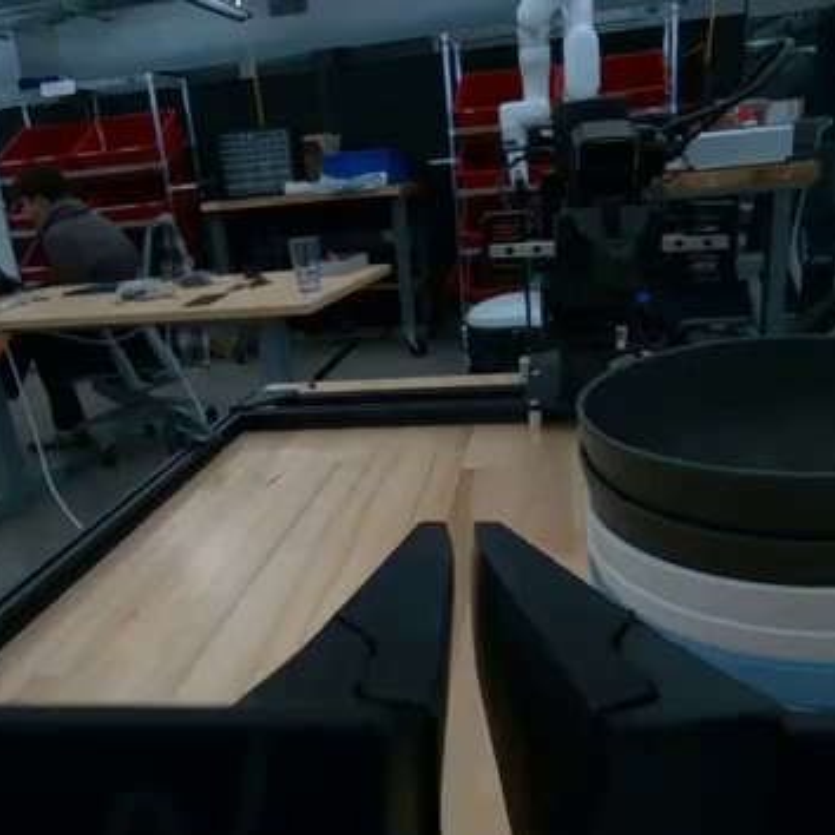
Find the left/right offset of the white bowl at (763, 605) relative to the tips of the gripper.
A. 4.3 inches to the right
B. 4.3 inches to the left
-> A.
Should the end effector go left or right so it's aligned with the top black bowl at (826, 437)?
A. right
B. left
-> A.
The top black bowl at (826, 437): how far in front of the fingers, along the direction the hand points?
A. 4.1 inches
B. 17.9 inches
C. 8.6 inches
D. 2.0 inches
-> C.
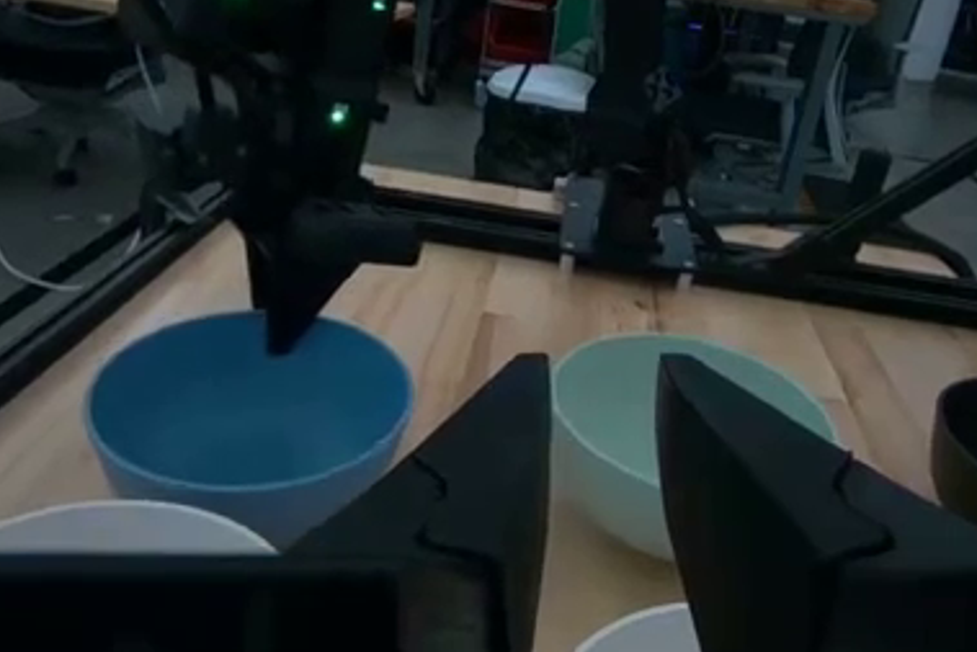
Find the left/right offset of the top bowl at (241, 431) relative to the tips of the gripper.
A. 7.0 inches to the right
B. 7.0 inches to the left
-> B.
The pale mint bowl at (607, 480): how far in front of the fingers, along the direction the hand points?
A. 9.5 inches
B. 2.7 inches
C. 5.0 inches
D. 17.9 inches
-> A.
